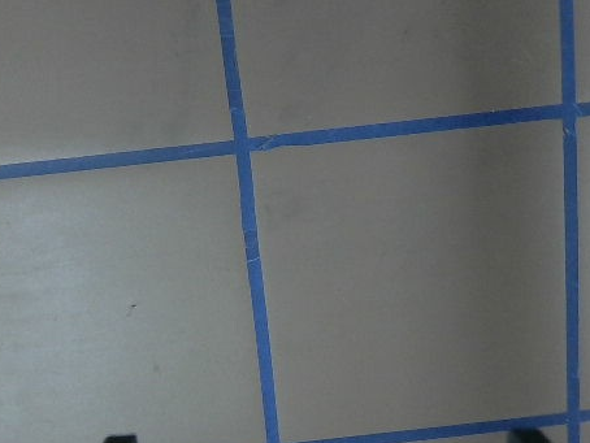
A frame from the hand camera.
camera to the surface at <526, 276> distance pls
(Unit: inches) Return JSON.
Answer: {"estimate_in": 18.3}
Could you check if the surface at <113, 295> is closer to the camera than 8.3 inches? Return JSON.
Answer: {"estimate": false}
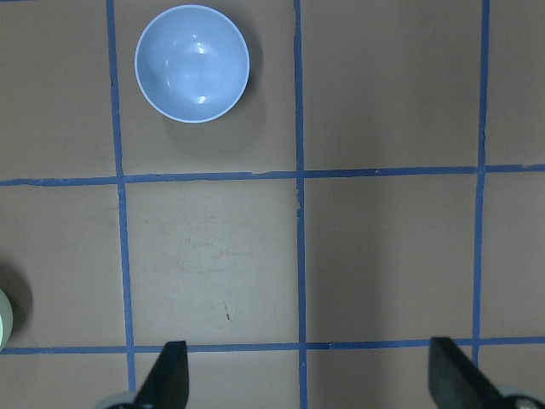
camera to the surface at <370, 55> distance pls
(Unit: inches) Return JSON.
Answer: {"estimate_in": 20.3}
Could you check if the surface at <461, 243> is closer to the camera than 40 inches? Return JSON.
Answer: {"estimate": true}
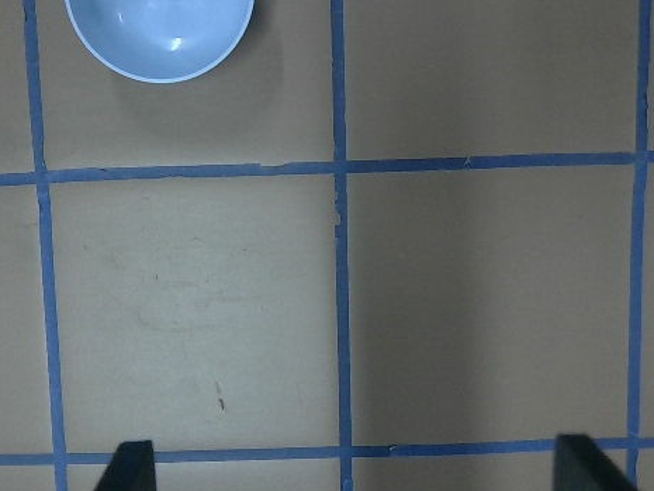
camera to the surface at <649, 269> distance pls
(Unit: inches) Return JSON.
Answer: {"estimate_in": 21.5}
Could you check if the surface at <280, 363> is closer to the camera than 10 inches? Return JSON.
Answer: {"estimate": false}
